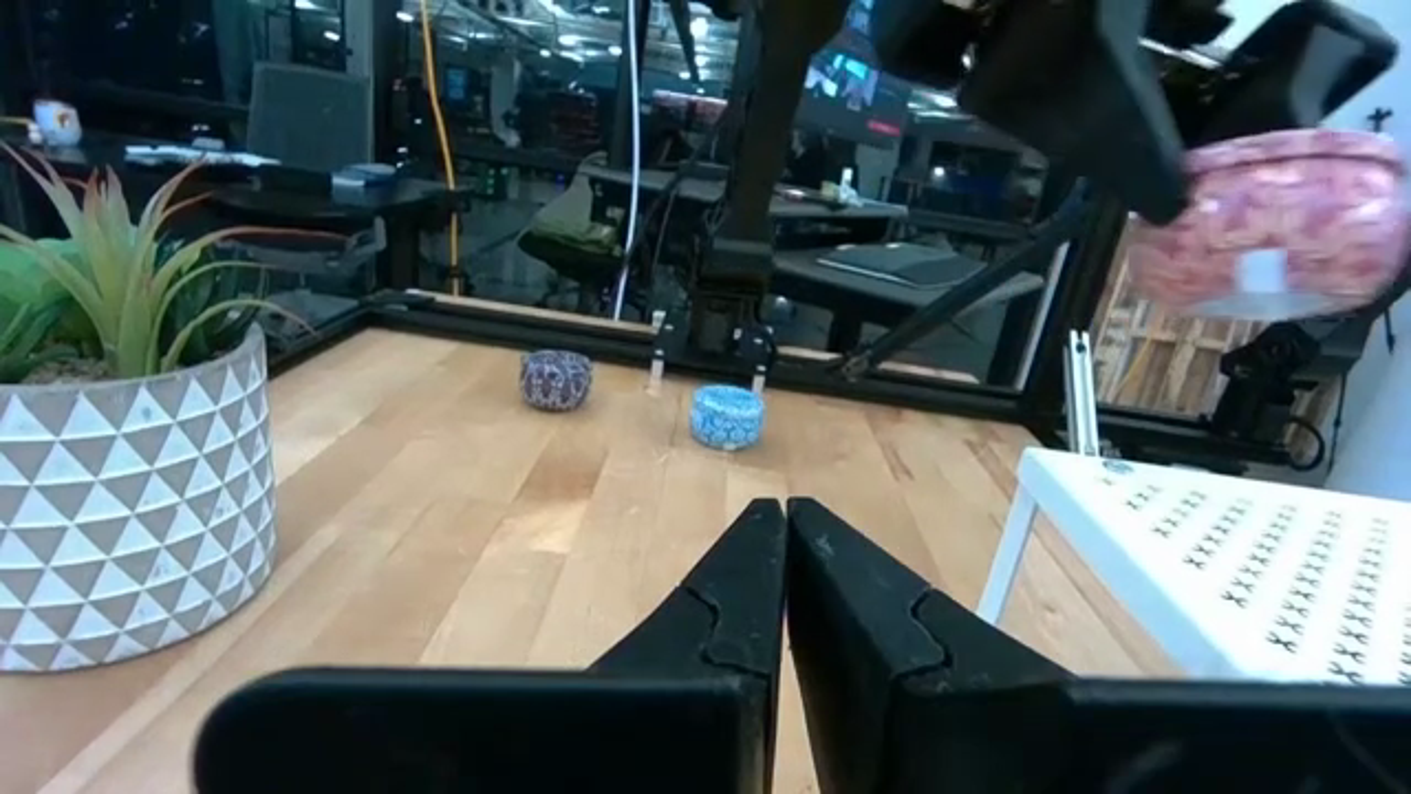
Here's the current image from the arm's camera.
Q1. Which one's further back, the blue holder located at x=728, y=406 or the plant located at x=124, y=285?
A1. blue holder

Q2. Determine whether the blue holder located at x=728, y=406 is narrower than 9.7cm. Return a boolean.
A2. true

